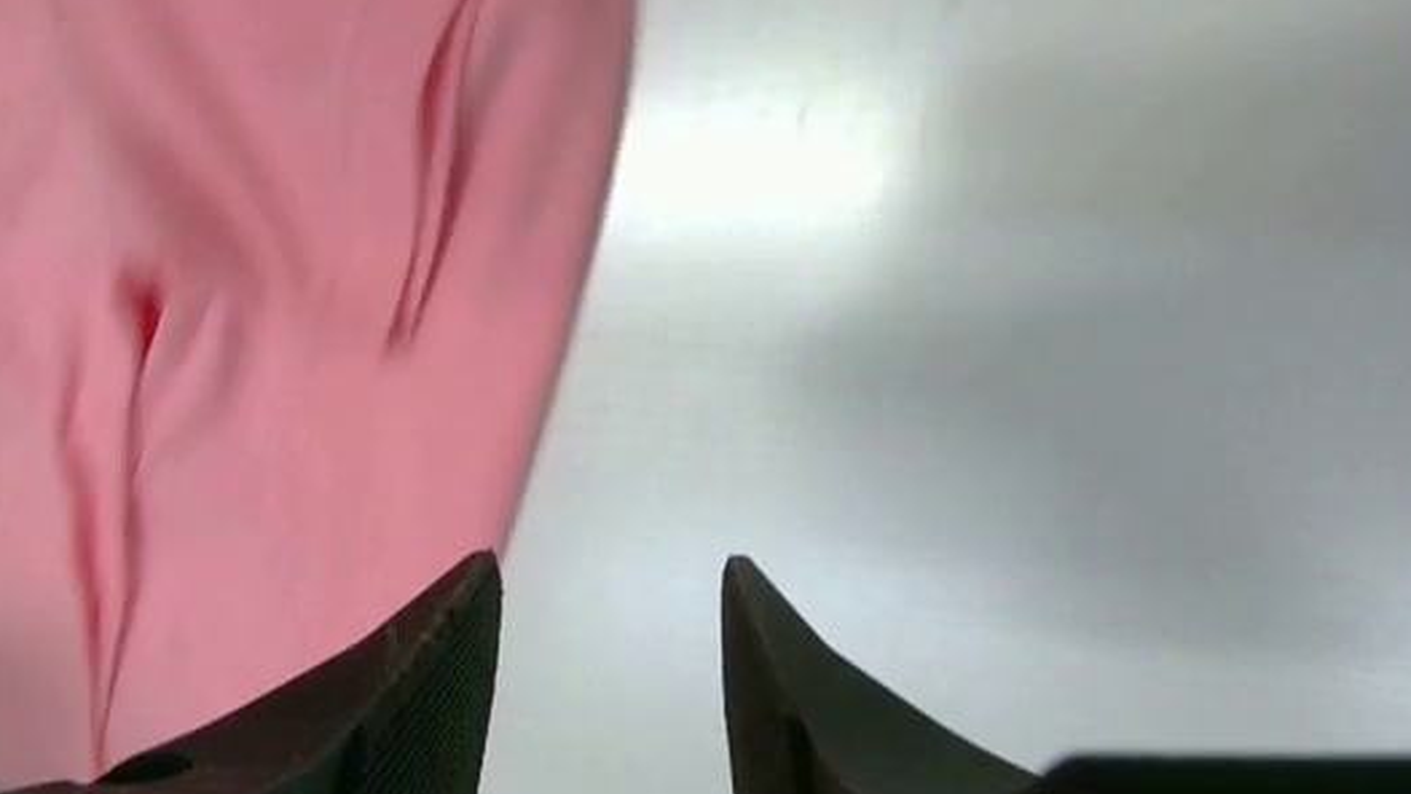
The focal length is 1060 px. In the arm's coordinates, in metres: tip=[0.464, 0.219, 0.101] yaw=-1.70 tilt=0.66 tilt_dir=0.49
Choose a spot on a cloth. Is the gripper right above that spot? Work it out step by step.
Cloth: at (245, 95)
Going straight down, the gripper lands at: (782, 417)
Offset right in the picture: about -0.130 m
Offset up in the picture: about 0.062 m
Picture right, in the arm's axes = (cos(yaw), sin(yaw)) = (cos(-1.70), sin(-1.70)) = (-0.129, -0.992)
Picture up, in the arm's axes = (-sin(yaw), cos(yaw)) = (0.992, -0.129)
Move = offset right * picture right + offset up * picture up = -0.130 * (-0.129, -0.992) + 0.062 * (0.992, -0.129) = (0.078, 0.121) m
New position = tip + move = (0.464, 0.219) + (0.078, 0.121) = (0.542, 0.340) m
Distance to move = sqrt(0.078^2 + 0.121^2) = 0.144 m
Lined up (within 0.02 m)? 0.144 >= 0.02, so no
